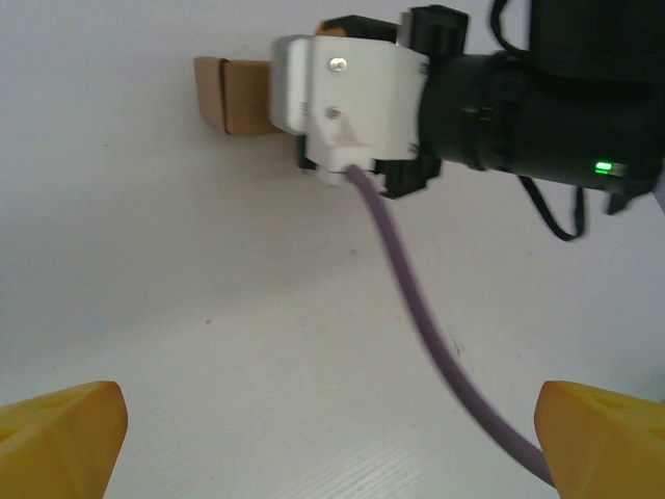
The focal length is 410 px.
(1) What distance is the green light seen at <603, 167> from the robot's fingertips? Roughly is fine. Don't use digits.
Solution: five inches
